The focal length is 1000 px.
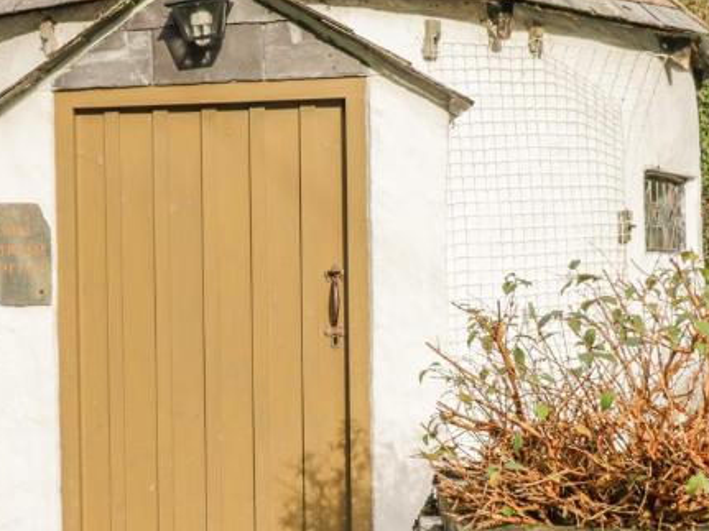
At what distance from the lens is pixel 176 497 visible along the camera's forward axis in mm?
4843

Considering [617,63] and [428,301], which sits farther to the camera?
[617,63]

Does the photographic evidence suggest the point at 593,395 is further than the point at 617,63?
No

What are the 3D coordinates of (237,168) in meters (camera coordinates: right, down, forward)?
(-0.57, -0.47, 4.85)

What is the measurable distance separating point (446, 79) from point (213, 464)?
2275 mm

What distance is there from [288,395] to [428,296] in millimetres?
812

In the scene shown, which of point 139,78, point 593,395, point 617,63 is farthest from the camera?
point 617,63

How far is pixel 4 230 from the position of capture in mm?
4760

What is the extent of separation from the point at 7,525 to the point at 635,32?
4.60m

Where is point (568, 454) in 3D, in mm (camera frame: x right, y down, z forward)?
(616, 562, 3131)

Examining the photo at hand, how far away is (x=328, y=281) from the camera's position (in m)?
4.86

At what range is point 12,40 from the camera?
527cm

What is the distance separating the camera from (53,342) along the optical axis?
478cm

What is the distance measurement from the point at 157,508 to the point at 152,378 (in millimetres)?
642

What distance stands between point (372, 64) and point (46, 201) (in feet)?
5.62

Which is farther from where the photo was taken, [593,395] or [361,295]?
[361,295]

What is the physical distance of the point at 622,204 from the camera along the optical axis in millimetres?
6051

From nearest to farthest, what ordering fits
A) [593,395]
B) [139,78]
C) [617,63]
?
[593,395], [139,78], [617,63]

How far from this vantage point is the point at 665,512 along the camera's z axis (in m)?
3.08

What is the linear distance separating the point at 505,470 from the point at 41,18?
11.6 ft

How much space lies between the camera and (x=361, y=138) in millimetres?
4808

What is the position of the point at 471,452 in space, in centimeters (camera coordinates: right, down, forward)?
(46, 77, 427)

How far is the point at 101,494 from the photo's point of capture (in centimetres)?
485
